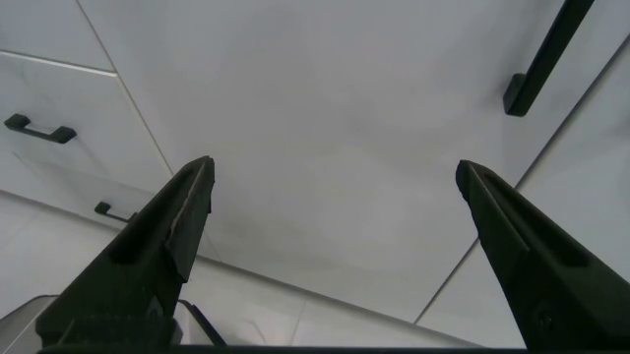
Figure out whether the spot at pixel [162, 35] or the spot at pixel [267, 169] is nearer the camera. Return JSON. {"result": "spot at pixel [162, 35]"}
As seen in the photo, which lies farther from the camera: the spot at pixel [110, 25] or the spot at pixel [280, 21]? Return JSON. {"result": "spot at pixel [110, 25]"}
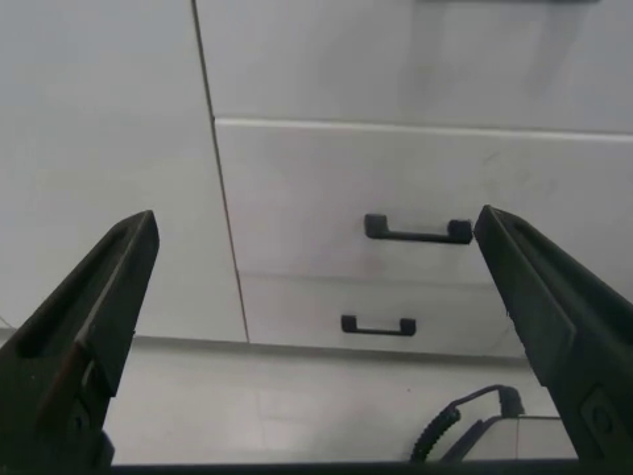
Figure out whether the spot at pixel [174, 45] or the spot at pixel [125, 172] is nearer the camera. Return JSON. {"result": "spot at pixel [174, 45]"}
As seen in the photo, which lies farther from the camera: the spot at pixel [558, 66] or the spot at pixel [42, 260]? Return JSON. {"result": "spot at pixel [42, 260]"}
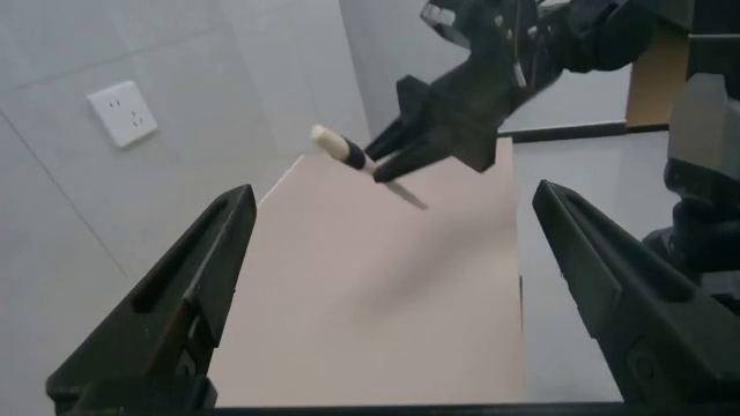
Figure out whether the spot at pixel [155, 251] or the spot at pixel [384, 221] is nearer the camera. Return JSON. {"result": "spot at pixel [155, 251]"}
